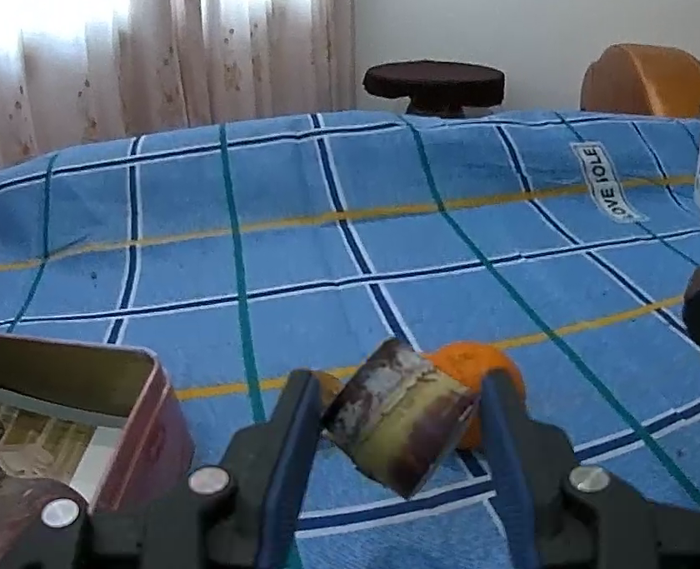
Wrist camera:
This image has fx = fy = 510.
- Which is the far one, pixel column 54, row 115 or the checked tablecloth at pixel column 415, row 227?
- pixel column 54, row 115
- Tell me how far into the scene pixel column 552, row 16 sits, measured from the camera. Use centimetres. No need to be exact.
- about 205 centimetres
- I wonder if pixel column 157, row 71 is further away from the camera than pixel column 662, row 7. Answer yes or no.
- no
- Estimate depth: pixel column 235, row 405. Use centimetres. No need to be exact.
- about 23 centimetres
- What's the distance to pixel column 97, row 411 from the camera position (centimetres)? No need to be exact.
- about 22 centimetres
